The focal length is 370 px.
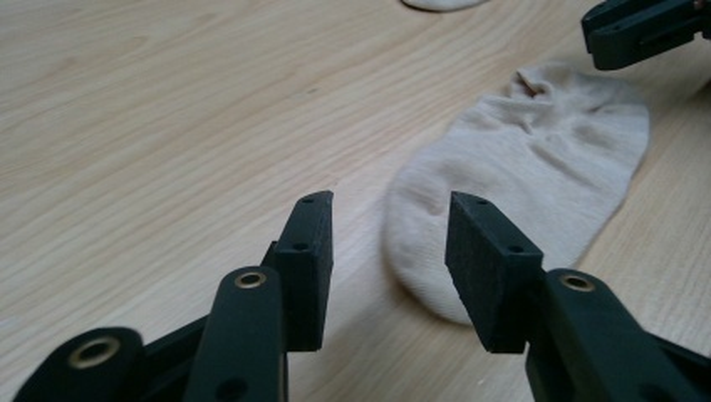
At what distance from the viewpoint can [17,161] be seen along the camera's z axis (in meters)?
0.164

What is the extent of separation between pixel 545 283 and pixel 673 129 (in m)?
0.195

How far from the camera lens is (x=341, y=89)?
20.7cm

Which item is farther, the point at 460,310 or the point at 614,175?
the point at 614,175

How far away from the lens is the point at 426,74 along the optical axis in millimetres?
220

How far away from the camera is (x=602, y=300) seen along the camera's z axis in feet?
0.205

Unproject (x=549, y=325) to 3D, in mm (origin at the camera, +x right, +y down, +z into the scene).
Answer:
(34, 22, 64)

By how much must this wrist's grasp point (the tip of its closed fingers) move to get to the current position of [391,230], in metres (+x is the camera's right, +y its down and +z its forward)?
(0.005, 0.004, 0.036)

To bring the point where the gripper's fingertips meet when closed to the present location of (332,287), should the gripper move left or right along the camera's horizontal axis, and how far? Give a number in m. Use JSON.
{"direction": "left", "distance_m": 0.018}

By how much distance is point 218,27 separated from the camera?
0.244m

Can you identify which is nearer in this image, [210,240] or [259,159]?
[210,240]

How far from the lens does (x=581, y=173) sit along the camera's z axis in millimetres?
165

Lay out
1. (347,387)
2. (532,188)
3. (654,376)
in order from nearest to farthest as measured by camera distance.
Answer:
1. (654,376)
2. (347,387)
3. (532,188)

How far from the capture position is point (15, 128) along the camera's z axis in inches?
6.97

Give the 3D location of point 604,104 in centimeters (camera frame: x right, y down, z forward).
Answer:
(13.6, -5.3, 19.7)

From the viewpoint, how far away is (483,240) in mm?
79

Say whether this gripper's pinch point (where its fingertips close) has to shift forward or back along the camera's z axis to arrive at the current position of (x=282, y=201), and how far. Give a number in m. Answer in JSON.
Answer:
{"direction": "forward", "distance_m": 0.043}

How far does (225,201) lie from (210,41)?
0.135 m

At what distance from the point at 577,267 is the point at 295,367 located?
0.371 ft

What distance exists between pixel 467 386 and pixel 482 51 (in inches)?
8.14

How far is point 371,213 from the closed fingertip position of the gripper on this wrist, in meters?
0.042

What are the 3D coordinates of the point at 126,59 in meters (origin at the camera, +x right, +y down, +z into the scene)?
(-0.138, -0.086, 0.217)

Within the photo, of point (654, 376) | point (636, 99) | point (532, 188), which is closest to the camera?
point (654, 376)

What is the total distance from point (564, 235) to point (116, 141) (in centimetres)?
20.6

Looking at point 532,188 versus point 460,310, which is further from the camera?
point 532,188

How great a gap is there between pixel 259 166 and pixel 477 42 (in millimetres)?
175

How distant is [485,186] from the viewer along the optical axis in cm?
15.5
